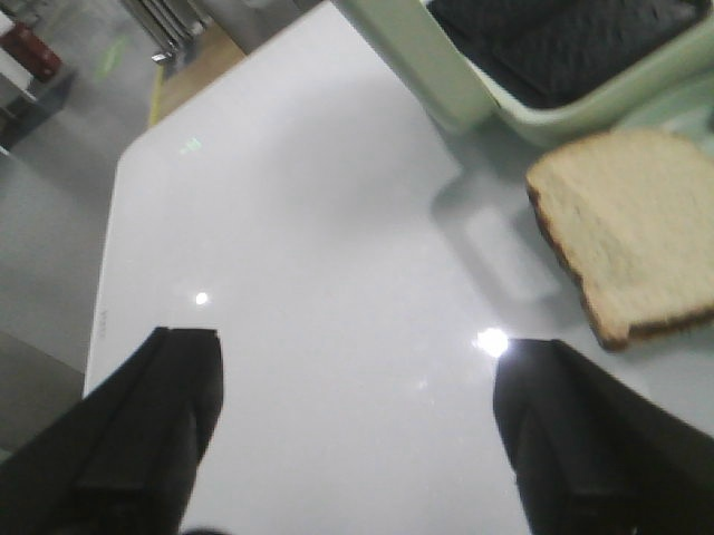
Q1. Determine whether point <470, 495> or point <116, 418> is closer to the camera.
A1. point <116, 418>

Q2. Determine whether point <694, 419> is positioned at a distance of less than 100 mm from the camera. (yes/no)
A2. no

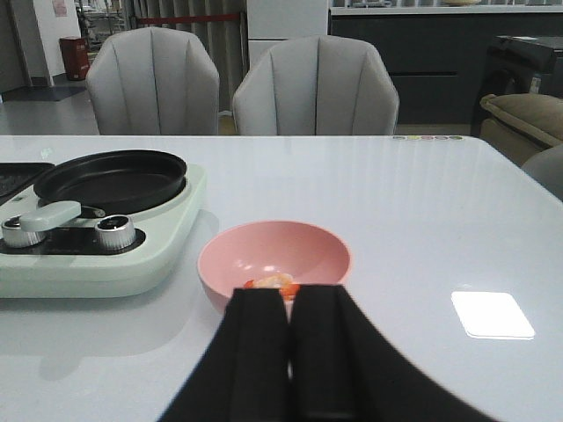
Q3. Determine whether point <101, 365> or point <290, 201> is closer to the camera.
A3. point <101, 365>

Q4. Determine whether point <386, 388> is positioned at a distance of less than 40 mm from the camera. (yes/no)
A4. no

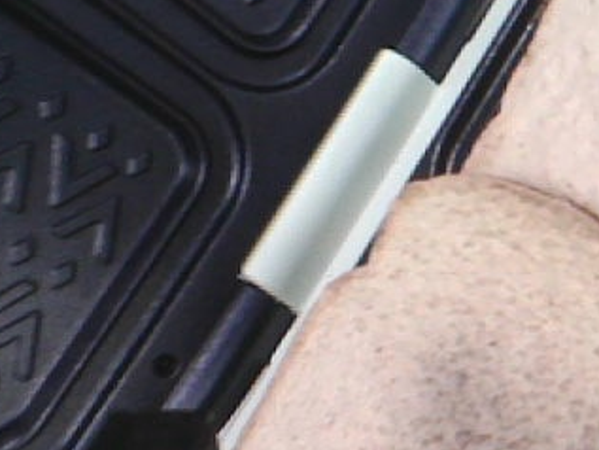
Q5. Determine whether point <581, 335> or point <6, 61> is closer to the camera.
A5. point <581, 335>

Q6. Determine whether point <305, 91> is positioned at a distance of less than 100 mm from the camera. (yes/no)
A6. no

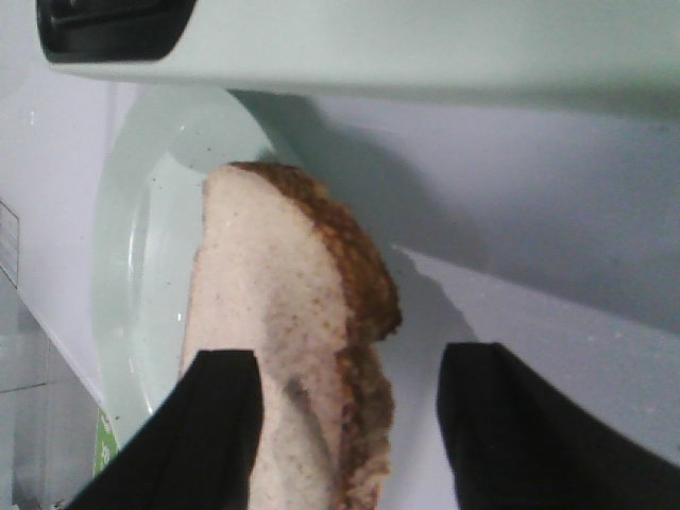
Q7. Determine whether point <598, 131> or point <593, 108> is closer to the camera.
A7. point <593, 108>

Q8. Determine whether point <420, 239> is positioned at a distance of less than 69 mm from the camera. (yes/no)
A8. no

